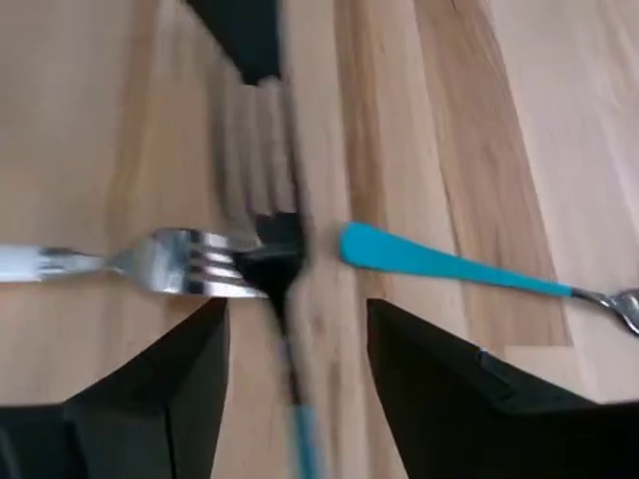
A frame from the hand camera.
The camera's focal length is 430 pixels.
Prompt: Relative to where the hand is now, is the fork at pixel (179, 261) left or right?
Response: Left

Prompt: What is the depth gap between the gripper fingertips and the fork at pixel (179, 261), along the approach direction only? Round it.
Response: ~5cm

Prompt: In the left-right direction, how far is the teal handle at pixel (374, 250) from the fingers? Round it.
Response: 3cm right

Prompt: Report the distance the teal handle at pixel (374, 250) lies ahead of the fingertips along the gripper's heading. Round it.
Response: ~7cm

